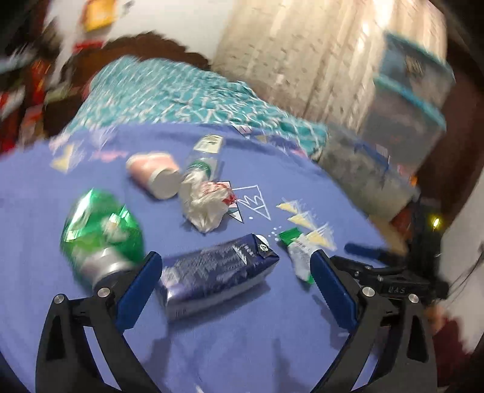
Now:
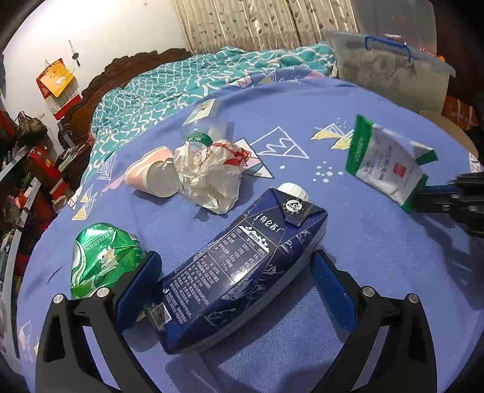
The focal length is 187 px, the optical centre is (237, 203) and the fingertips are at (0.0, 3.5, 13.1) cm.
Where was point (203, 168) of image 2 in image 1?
[207, 197]
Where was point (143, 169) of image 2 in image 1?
[153, 167]
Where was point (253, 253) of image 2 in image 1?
[238, 262]
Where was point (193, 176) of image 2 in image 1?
[196, 198]
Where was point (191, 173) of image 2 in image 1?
[196, 195]
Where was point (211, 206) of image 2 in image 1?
[198, 223]
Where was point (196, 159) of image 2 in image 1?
[203, 187]
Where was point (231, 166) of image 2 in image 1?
[225, 204]
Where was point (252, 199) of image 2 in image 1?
[225, 231]
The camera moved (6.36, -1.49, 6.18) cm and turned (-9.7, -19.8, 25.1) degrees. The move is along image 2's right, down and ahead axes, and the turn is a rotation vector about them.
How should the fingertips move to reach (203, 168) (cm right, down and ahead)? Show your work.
In image 1: (207, 197)
Lens distortion: small
With the camera's turn undone = (207, 197) rotated by (9.7, 19.8, -25.1) degrees = (264, 165)
Parallax in x = 264 − 203 = 61 px
Pixels from centre = 264 − 237 = 27 px
Depth = (focal length × move right − pixels from centre × move ahead) ÷ parallax = (187 × 6.36 − 27 × 6.18) ÷ 61 = (1189.32 − 166.86) ÷ 61 = 1022.46 ÷ 61 = 16.8 cm
Right of the camera = (x − centre x) × depth ÷ focal length = (203 − 237) × 16.8 ÷ 187 = -3.1 cm
Down from the camera = (y − centre y) × depth ÷ focal length = (168 − 203) × 16.8 ÷ 187 = -3.1 cm
From the fingertips = (right, down, depth) − fingertips = (-3.1, -3.1, 16.8) − (0.0, 3.5, 13.1) = (-3.1, -6.6, 3.7) cm
If I closed now, would that point be between the fingertips? no
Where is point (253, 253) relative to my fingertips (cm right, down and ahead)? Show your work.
In image 1: (238, 262)
Lens distortion: small
With the camera's turn undone = (238, 262) rotated by (9.7, 19.8, -25.1) degrees = (322, 212)
Parallax in x = 322 − 253 = 69 px
Pixels from centre = 322 − 237 = 85 px
Depth = (focal length × move right − pixels from centre × move ahead) ÷ parallax = (187 × 6.36 − 85 × 6.18) ÷ 69 = (1189.32 − 525.3) ÷ 69 = 664.02 ÷ 69 = 9.6 cm
Right of the camera = (x − centre x) × depth ÷ focal length = (253 − 237) × 9.6 ÷ 187 = 0.8 cm
Down from the camera = (y − centre y) × depth ÷ focal length = (253 − 203) × 9.6 ÷ 187 = 2.6 cm
From the fingertips = (right, down, depth) − fingertips = (0.8, 2.6, 9.6) − (0.0, 3.5, 13.1) = (0.8, -0.9, -3.5) cm
If I closed now, would that point be between the fingertips? maybe
